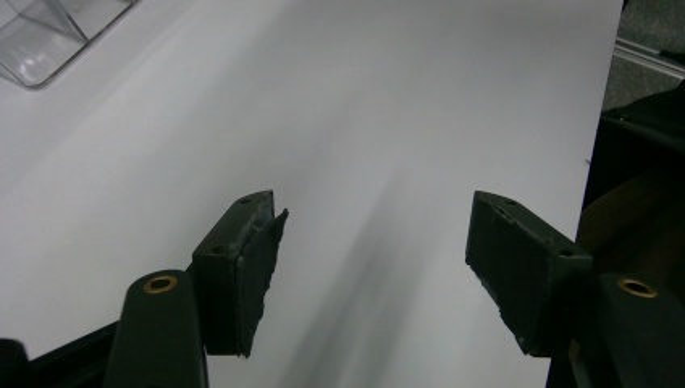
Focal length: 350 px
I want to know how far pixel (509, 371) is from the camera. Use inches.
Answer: It's 6.0 in away.
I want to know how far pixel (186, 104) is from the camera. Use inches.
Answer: It's 8.0 in away.
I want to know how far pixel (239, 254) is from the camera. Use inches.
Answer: It's 2.8 in away.
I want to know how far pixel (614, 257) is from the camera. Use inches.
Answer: It's 10.9 in away.
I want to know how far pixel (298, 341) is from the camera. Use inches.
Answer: It's 6.1 in away.
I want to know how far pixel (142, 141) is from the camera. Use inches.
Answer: It's 7.6 in away.
